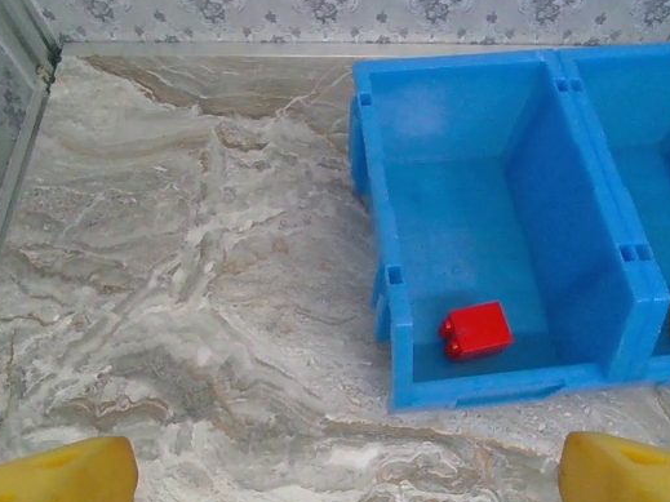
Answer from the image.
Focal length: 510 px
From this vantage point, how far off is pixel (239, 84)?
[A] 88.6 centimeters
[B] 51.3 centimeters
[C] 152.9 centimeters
B
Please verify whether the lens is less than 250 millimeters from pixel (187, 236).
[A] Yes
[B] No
B
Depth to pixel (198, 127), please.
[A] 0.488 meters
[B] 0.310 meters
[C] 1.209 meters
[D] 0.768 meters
A
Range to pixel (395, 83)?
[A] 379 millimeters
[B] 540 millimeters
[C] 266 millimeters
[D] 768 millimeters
A
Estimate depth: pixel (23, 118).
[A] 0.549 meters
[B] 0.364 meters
A
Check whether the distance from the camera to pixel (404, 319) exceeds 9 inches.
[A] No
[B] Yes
B
